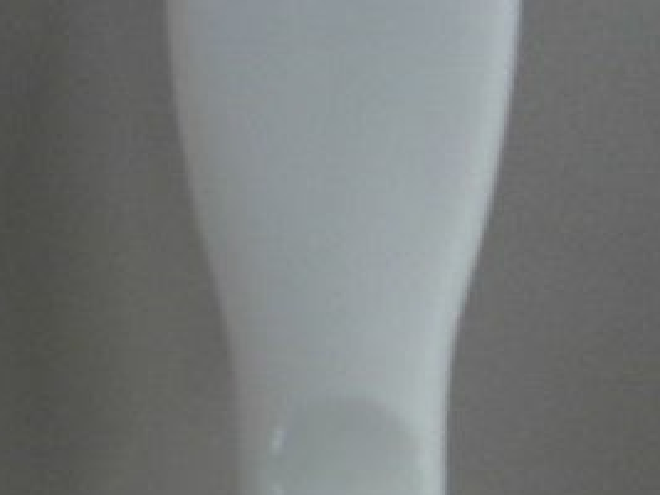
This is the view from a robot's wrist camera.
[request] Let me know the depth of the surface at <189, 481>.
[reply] Relative to the camera, the surface at <189, 481> sits at a depth of 28.9 cm.
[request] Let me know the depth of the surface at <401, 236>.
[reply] Relative to the camera, the surface at <401, 236> sits at a depth of 13.4 cm.
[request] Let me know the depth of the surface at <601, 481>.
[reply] Relative to the camera, the surface at <601, 481> sits at a depth of 29.9 cm.
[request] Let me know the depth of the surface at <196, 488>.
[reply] Relative to the camera, the surface at <196, 488> sits at a depth of 28.9 cm.
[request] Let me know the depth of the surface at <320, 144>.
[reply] Relative to the camera, the surface at <320, 144> sits at a depth of 13.3 cm.
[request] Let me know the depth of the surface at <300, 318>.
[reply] Relative to the camera, the surface at <300, 318> sits at a depth of 13.2 cm.
